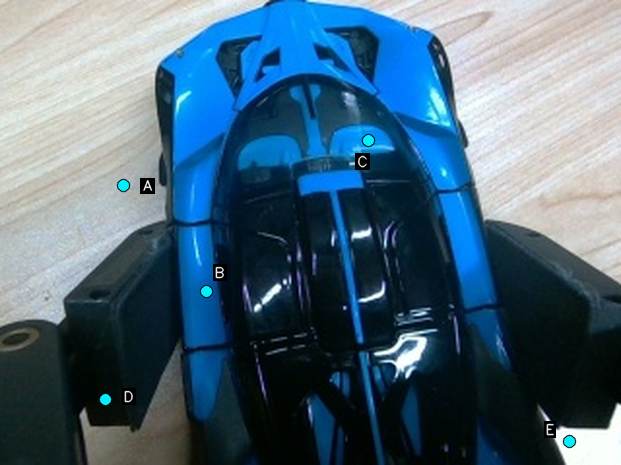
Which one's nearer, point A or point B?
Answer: Point B.
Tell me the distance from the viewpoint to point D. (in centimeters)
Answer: 6.4 cm.
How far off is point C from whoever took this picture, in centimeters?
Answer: 8.2 cm.
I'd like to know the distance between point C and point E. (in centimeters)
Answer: 7.2 cm.
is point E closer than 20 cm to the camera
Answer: Yes.
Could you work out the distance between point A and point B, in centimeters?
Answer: 5.1 cm.
